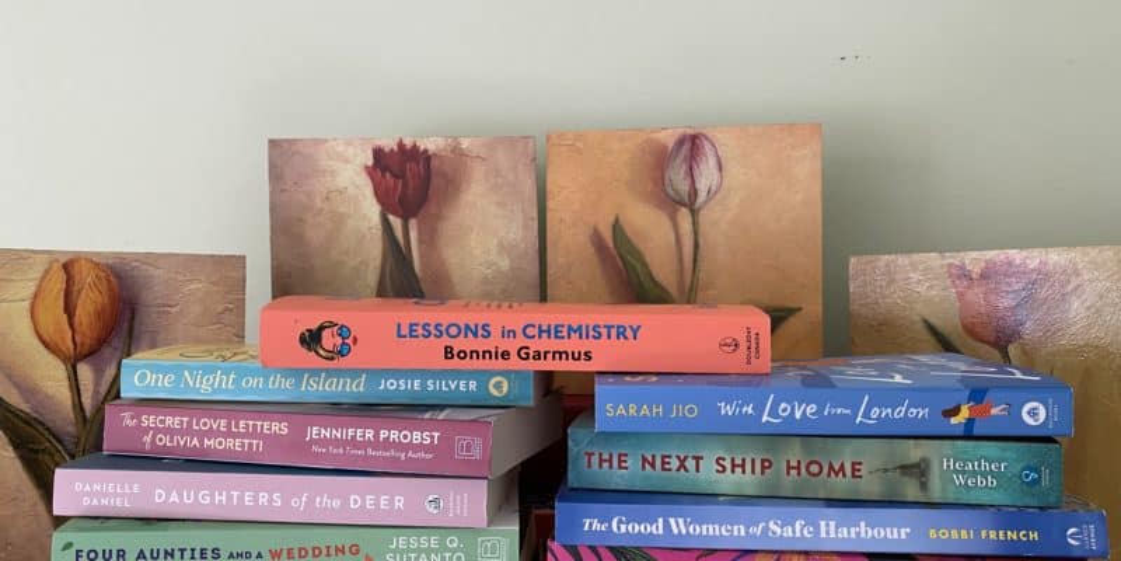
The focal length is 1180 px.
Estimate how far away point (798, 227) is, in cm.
65.2
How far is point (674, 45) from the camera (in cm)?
69.5
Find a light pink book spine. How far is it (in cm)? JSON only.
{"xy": [272, 498], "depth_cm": 53.1}
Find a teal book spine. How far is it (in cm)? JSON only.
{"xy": [820, 467], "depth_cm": 52.2}
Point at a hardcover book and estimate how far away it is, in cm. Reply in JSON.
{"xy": [513, 334], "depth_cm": 53.8}
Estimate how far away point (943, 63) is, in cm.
68.3
